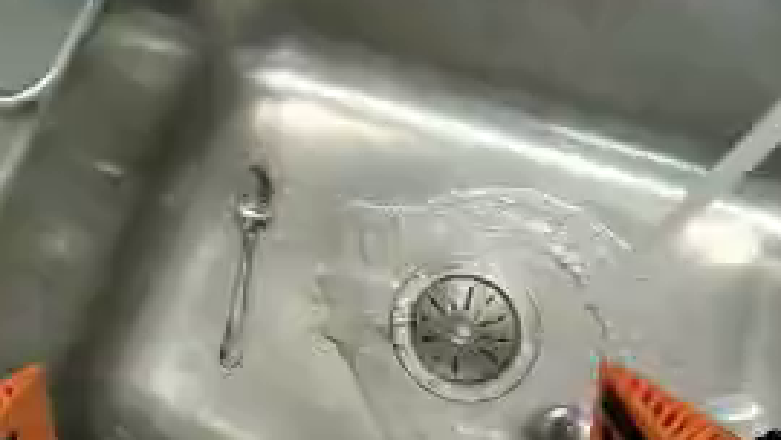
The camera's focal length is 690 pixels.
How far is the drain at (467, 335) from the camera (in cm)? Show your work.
Real size ≈ 10.3 cm
Endpoints: (394, 335), (527, 335)
Apparent size = 527 - 394 = 133 px
Depth = focal length × real size / apparent size = 690 × 10.3 / 133 = 53.4 cm
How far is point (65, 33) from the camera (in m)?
0.368
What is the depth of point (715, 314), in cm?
51.9
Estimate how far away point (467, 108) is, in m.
0.551
